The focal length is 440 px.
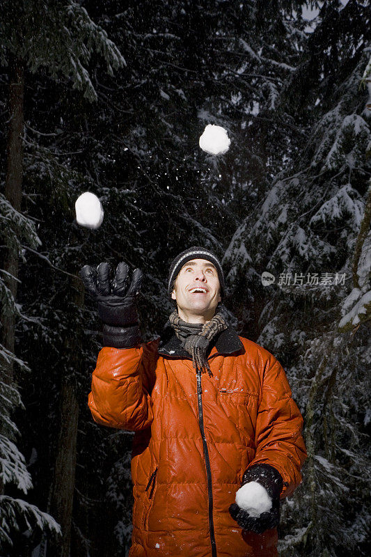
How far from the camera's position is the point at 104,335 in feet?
6.97

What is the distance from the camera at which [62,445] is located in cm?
953

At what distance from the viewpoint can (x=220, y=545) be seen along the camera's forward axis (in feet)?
6.37

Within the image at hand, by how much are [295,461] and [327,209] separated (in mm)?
4174

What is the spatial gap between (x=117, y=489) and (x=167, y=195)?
23.7ft

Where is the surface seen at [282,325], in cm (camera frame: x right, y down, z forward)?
(163, 79, 748)

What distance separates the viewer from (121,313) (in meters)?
2.06

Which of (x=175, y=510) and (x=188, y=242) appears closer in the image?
(x=175, y=510)

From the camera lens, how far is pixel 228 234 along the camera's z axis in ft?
37.7

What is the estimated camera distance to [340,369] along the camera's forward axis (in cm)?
574

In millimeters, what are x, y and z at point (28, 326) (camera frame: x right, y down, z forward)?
(-3029, 931, 8547)

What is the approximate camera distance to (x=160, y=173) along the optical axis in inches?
392

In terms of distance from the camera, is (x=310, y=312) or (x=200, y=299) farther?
(x=310, y=312)

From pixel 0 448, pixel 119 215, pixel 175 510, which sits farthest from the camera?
pixel 119 215

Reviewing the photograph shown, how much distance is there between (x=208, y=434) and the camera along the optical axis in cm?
214

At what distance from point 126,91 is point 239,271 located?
180 inches

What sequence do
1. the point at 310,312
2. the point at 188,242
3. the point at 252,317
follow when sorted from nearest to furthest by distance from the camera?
the point at 310,312 → the point at 188,242 → the point at 252,317

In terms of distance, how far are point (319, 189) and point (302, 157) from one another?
2.32 feet

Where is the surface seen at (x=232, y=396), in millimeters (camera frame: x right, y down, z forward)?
(239, 595, 2240)

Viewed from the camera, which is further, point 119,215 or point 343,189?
point 119,215

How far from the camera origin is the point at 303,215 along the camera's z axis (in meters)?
6.03

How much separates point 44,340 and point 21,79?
14.6 ft

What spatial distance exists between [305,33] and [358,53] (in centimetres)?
677
